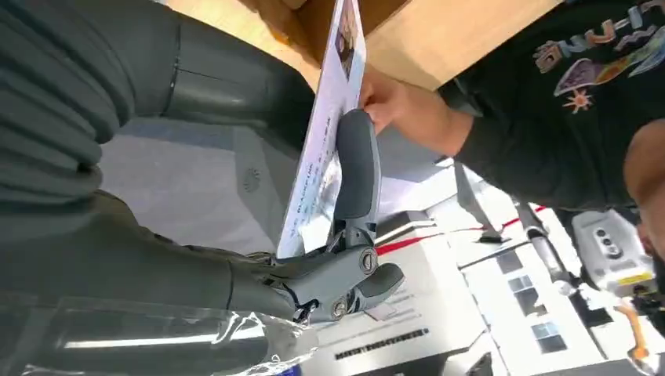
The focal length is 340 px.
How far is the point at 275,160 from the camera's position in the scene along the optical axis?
4.161ft

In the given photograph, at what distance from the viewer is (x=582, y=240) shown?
4.668ft

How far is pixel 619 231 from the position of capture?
134.6cm

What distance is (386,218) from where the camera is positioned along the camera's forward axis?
4658mm

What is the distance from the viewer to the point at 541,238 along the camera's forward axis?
5.284 ft

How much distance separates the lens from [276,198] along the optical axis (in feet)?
3.881

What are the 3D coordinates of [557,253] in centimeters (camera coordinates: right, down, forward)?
(104.8, 29.4, 156.8)

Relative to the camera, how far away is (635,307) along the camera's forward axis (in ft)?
4.478

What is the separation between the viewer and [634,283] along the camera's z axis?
4.378ft

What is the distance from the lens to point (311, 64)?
0.244m
